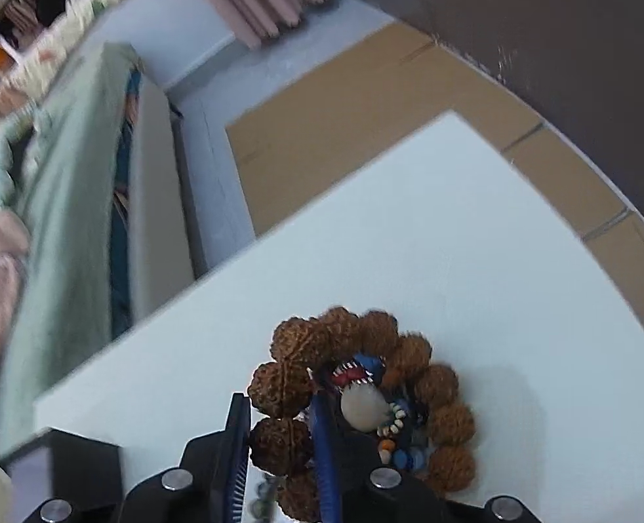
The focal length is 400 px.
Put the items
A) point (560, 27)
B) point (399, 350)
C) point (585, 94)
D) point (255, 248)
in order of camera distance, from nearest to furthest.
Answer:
point (399, 350) < point (255, 248) < point (560, 27) < point (585, 94)

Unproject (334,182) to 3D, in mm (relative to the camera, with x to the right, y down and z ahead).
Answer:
(31, -181, 912)

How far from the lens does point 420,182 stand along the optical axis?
222mm

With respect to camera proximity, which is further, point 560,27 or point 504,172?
point 560,27

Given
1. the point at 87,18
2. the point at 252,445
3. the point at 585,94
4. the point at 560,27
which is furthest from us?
the point at 87,18

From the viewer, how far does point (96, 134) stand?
76.2cm

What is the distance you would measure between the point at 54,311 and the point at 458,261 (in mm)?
462

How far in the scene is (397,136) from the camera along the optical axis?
89.3 centimetres

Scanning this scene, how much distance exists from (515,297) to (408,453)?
84 mm

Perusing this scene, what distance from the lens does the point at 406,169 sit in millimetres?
231

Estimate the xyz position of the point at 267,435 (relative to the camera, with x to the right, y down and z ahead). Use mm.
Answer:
(-15, 49, 106)

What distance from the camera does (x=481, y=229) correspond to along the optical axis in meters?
0.19

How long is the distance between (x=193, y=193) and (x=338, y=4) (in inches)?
38.89

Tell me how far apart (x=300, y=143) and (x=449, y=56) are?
1.575ft

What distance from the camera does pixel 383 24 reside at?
1.17 metres

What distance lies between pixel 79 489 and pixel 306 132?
1.01 m

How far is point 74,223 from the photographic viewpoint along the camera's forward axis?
1.789 feet

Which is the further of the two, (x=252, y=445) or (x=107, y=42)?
(x=107, y=42)

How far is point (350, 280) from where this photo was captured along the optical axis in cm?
21.5

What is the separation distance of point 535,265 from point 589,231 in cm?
55.4

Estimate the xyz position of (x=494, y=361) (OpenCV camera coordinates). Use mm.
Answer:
(75, 41, 160)

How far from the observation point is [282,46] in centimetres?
140.6
